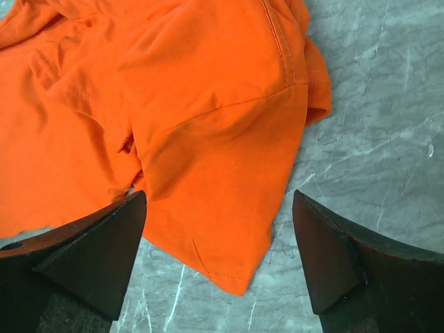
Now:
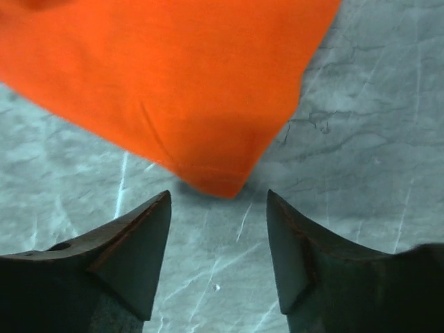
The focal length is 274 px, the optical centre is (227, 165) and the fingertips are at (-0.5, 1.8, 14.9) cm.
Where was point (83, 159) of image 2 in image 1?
[161, 267]
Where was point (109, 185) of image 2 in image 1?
[173, 284]
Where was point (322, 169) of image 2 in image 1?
[294, 280]
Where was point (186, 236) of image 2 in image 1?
[216, 324]
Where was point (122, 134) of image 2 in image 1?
[182, 254]
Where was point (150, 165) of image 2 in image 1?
[196, 273]
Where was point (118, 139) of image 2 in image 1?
[179, 257]
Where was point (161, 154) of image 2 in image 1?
[201, 266]
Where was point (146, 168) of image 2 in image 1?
[194, 274]
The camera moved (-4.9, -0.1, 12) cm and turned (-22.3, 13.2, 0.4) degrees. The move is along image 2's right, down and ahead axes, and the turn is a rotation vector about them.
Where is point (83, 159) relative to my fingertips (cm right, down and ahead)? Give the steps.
In image 1: (161, 267)
Lens distortion: small, but the shift is too small to rely on once the turn is undone
Estimated depth: about 15.4 cm
Right of the camera = (x - centre x) * depth / focal length = (83 - 227) * 15.4 / 274 = -8.1 cm
Down from the camera = (y - centre y) * depth / focal length = (159 - 165) * 15.4 / 274 = -0.3 cm
From the fingertips = (right, down, depth) - fingertips = (-8.1, -0.3, 15.4) - (-0.5, 1.8, 14.9) = (-7.6, -2.1, 0.5) cm
Between the fingers? no
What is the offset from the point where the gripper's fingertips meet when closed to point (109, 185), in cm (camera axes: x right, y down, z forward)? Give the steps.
In image 1: (173, 284)
Lens distortion: small, but the shift is too small to rely on once the turn is undone
Estimated depth: about 16.2 cm
Right of the camera = (x - centre x) * depth / focal length = (109 - 227) * 16.2 / 274 = -7.0 cm
Down from the camera = (y - centre y) * depth / focal length = (185 - 165) * 16.2 / 274 = 1.2 cm
From the fingertips = (right, down, depth) - fingertips = (-7.0, 1.2, 16.2) - (-0.5, 1.8, 14.9) = (-6.5, -0.6, 1.3) cm
Between the fingers? no
